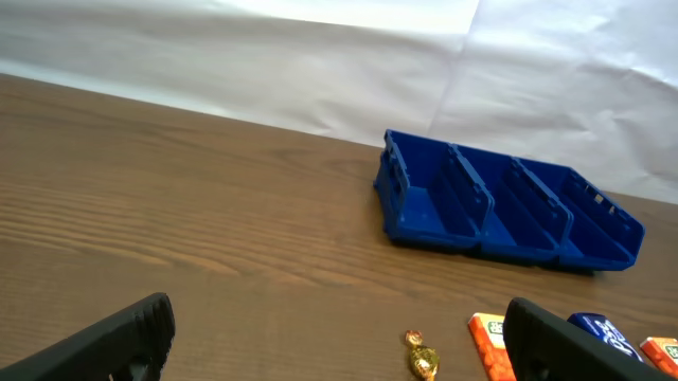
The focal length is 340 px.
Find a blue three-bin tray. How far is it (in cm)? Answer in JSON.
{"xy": [510, 206], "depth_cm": 46.8}
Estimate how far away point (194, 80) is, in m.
0.545
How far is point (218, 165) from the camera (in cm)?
45.2
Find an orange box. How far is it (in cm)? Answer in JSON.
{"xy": [485, 324], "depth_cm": 30.3}
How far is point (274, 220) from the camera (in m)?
0.384
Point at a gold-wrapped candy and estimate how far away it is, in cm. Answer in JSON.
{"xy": [425, 360], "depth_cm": 26.7}
